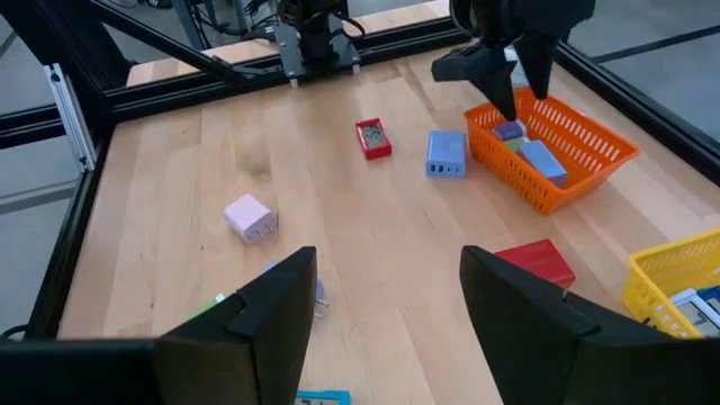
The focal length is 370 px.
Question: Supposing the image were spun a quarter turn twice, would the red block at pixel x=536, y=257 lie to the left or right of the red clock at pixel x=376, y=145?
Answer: left

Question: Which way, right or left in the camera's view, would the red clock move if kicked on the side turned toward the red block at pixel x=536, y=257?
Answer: left

